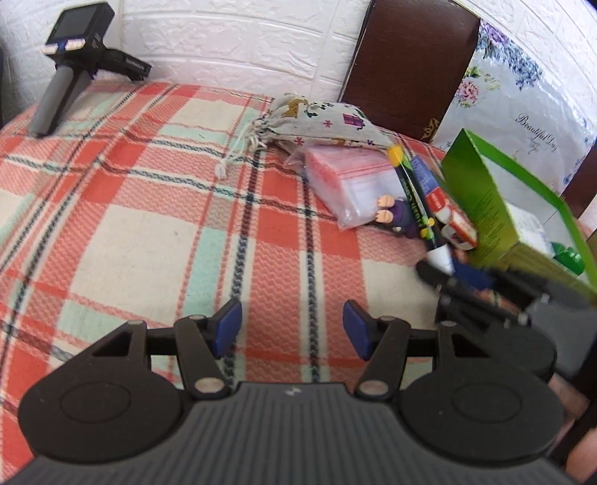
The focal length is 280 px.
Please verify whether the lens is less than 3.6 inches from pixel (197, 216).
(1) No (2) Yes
(1)

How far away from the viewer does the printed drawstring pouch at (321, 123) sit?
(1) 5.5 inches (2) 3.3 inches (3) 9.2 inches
(3)

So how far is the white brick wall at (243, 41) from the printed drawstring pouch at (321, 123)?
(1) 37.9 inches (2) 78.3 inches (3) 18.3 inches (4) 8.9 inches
(4)

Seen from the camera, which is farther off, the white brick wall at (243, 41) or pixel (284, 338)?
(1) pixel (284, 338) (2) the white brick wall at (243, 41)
(2)

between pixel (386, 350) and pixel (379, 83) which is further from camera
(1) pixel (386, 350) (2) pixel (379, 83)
(2)

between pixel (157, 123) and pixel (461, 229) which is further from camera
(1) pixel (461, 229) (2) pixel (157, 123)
(2)

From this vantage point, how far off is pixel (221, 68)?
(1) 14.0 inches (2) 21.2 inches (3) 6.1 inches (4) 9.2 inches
(1)

